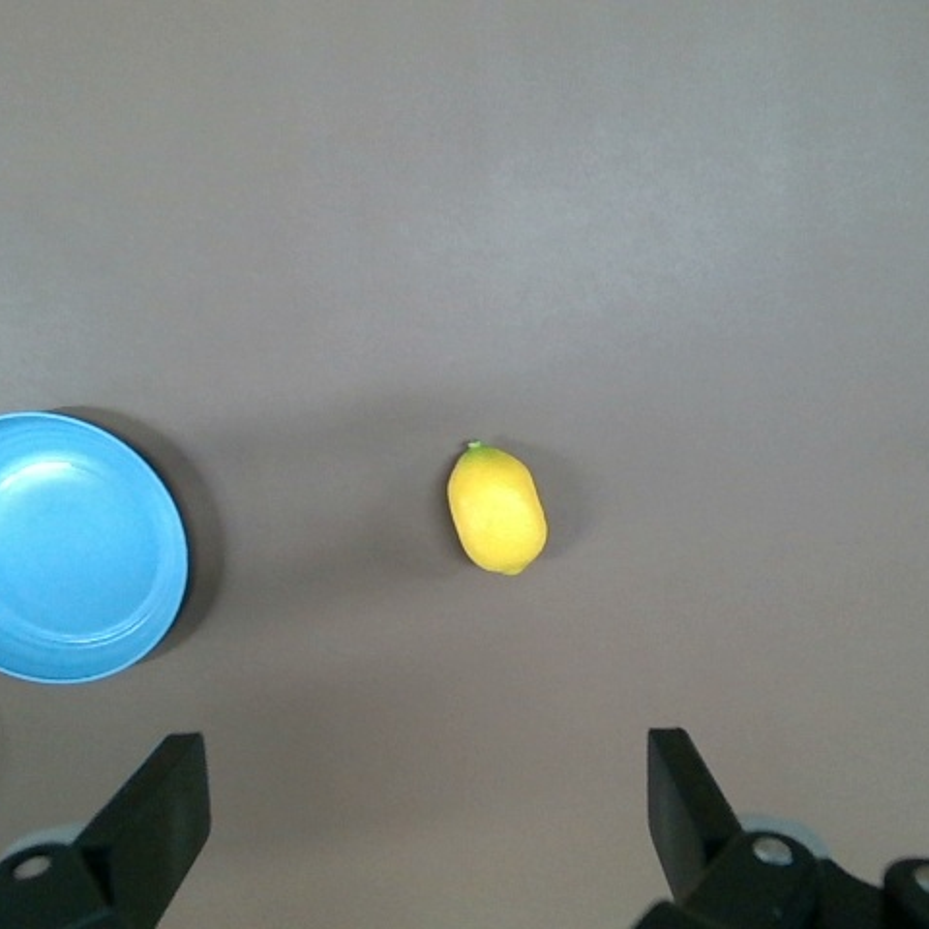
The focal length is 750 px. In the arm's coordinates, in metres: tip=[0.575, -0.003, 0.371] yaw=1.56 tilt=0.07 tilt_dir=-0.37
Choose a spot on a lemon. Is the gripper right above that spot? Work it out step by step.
Lemon: at (494, 498)
Where the gripper would land: (469, 467)
Gap right in the picture ~ 0.016 m
Gap up in the picture ~ -0.018 m
Picture right, in the arm's axes = (cos(yaw), sin(yaw)) = (cos(1.56), sin(1.56)) = (0.011, 1.000)
Picture up, in the arm's axes = (-sin(yaw), cos(yaw)) = (-1.000, 0.011)
Move = gap right * picture right + gap up * picture up = 0.016 * (0.011, 1.000) + (-0.018) * (-1.000, 0.011) = (0.018, 0.016) m
New position = tip + move = (0.575, -0.003) + (0.018, 0.016) = (0.593, 0.013) m
Distance to move = sqrt(0.018**2 + 0.016**2) = 0.024 m
Lined up (within 0.02 m)? 0.024 >= 0.02, so no
